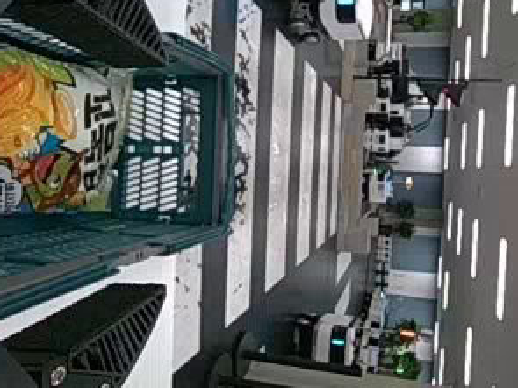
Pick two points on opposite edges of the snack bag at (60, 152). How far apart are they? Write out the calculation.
Physical size ≈ 14.5 cm
Edge pixels: (60, 64), (60, 211)
Apparent size = 211 - 64 = 147 px
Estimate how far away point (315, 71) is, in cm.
451.0
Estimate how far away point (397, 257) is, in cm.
1345.8
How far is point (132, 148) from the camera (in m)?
0.49
